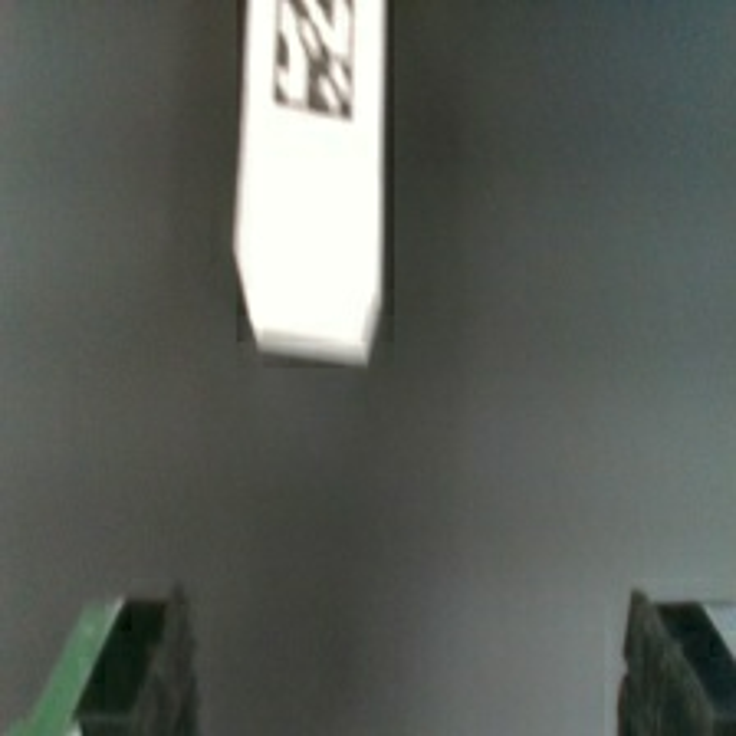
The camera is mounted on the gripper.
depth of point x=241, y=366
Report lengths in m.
0.141
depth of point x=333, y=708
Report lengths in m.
0.132
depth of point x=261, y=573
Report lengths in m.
0.134
